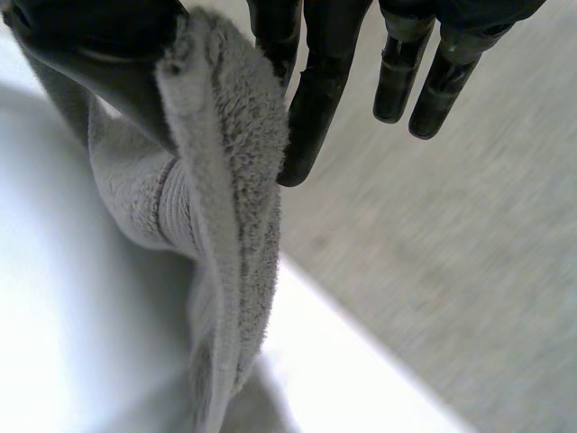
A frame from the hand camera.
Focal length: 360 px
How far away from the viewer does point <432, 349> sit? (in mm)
599mm

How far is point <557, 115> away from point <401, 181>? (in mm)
236mm

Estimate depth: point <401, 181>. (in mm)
602mm

